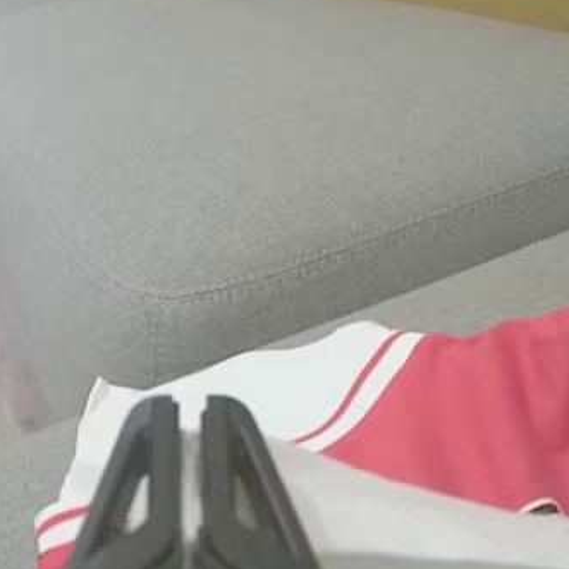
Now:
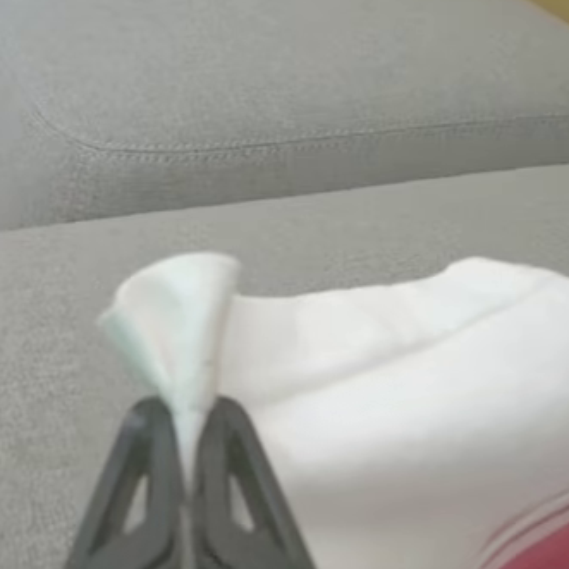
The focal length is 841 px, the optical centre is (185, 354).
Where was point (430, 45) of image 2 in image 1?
[485, 109]
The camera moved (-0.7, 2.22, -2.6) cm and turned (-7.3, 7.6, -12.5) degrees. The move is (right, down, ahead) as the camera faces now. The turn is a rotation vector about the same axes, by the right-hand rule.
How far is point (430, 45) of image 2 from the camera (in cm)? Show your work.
Match in image 1: (485, 109)
Lens distortion: small
With the camera's turn undone = (485, 109) rotated by (7.3, -7.6, 12.5) degrees = (431, 62)
Parallax in y = 62 − 45 = 17 px
Pixels from centre = 62 − 354 = -292 px
Depth = (focal length × move down − pixels from centre × move ahead) / parallax = (841 × 2.22 − (-292) × (-2.6)) / 17 = (1867.02 − 759.2) / 17 = 1107.82 / 17 = 65.2 cm
